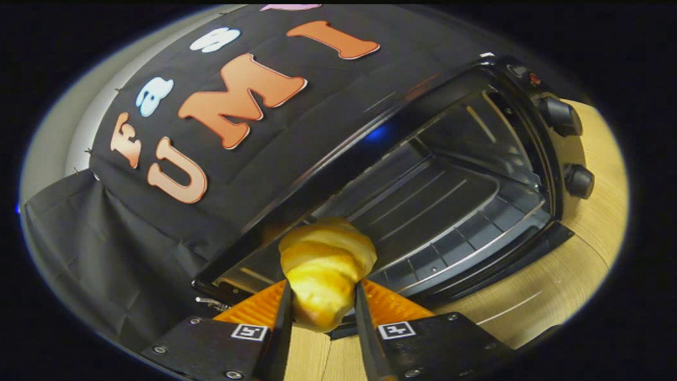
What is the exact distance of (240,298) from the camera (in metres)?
0.146

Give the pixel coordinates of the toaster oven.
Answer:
(421,161)

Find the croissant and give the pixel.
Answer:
[326, 271]

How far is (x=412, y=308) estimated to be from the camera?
90 mm

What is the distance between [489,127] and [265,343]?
0.223 m

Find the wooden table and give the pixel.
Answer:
[548,290]

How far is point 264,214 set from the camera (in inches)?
4.79

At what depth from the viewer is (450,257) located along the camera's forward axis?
0.160 m

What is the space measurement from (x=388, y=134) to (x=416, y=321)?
0.108 meters

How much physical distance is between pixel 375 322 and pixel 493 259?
124mm

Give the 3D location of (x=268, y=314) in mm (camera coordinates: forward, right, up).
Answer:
(86, -37, -76)

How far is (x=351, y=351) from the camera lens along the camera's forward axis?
165 mm

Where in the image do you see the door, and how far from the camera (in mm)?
[485,271], 130 mm

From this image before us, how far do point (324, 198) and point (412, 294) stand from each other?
0.136 meters

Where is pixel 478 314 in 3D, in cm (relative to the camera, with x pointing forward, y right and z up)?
(11.4, 12.7, -11.9)

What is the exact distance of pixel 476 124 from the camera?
145 mm

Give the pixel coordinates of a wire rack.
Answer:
(433, 219)

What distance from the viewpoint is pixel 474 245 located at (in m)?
0.149

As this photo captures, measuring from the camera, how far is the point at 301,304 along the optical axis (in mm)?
109

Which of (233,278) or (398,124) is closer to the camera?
(398,124)
